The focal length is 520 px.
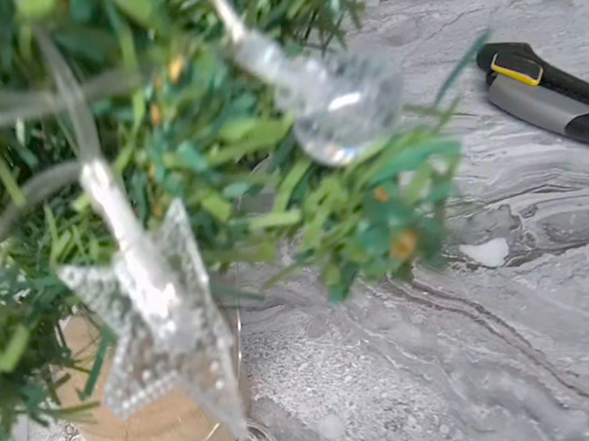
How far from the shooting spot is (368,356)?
294mm

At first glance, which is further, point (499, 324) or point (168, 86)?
point (499, 324)

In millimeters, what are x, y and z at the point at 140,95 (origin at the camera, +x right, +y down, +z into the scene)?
(-25, -19, 86)

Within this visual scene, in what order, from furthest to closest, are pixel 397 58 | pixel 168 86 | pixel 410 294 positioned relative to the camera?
pixel 397 58 → pixel 410 294 → pixel 168 86

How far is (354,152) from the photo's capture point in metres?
0.10

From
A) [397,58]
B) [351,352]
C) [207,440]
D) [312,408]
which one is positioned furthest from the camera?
[397,58]

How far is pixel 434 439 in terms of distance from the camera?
0.26m

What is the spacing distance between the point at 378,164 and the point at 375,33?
0.45 meters

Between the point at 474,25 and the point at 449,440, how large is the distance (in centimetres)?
33.7

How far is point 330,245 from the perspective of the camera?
9.9 cm

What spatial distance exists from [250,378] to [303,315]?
0.05 meters

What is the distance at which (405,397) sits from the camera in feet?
0.91

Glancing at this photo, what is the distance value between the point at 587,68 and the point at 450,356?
23.3 cm

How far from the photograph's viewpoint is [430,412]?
27.0 cm

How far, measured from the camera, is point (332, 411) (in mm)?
273

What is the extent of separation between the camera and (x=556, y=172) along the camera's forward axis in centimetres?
37.1

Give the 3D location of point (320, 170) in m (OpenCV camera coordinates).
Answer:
(0.004, -0.008, 0.101)

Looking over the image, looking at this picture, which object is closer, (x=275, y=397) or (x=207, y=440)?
(x=207, y=440)

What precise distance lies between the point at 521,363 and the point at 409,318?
0.05m

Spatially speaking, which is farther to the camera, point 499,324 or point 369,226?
point 499,324

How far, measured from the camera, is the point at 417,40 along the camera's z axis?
0.50m

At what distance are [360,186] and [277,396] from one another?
20.6cm

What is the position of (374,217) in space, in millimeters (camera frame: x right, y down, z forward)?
(12, 0, 97)
